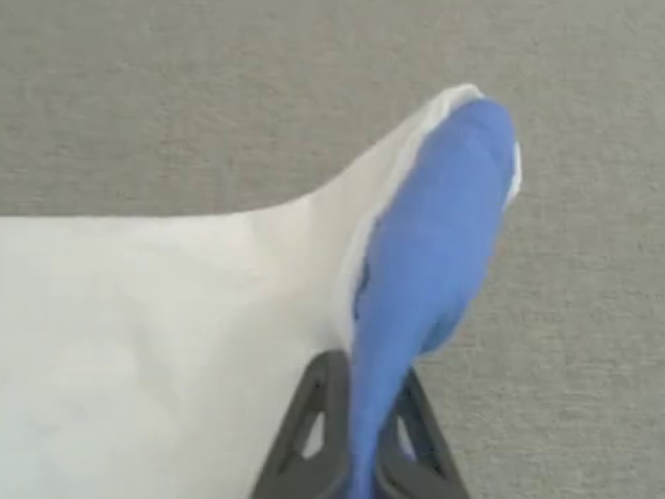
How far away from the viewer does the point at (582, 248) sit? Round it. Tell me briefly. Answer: The point at (582, 248) is at a depth of 10 in.
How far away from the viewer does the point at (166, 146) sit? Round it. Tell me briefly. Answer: The point at (166, 146) is at a depth of 10 in.
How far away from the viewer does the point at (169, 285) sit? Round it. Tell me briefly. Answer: The point at (169, 285) is at a depth of 9 in.
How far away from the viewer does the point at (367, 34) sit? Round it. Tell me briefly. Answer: The point at (367, 34) is at a depth of 12 in.
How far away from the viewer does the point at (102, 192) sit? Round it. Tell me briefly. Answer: The point at (102, 192) is at a depth of 10 in.
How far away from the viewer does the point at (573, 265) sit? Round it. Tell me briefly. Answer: The point at (573, 265) is at a depth of 9 in.
